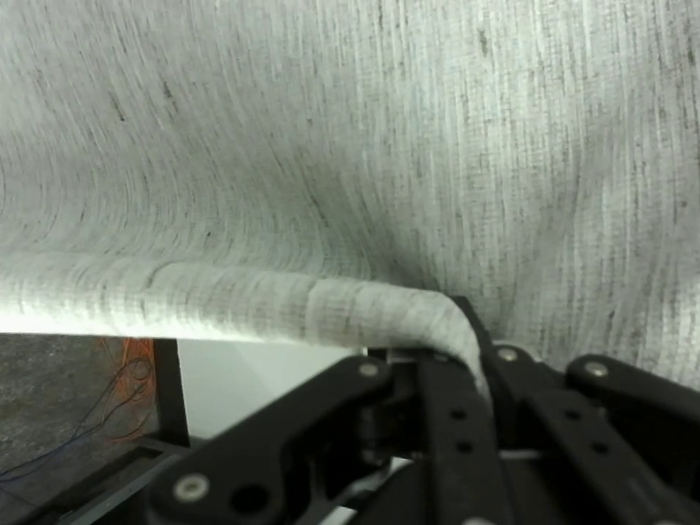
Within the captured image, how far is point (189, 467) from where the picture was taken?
0.297ft

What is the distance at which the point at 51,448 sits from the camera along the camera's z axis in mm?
1732

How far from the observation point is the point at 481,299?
16.9 centimetres

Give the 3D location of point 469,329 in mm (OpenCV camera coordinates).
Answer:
(31, 17, 138)

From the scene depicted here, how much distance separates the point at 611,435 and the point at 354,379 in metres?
0.050

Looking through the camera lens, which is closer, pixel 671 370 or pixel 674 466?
pixel 674 466

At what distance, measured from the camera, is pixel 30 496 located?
5.440 feet

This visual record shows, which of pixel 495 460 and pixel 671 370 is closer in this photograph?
pixel 495 460

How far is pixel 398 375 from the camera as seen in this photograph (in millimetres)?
126

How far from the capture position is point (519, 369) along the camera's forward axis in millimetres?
122

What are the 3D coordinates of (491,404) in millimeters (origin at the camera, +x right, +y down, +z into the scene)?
(31, 31, 117)

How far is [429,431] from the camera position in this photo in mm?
94

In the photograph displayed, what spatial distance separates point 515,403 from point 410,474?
1.16 inches

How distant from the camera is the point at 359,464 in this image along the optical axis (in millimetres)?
121

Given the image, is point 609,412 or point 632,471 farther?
point 609,412

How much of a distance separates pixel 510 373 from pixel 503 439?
0.57 inches

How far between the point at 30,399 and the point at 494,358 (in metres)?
1.921

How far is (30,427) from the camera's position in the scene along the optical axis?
1673 mm

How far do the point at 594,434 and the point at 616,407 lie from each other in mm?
25

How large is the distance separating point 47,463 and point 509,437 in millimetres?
1997

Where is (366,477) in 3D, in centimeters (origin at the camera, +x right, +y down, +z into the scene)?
(0.4, 4.8, 11.9)
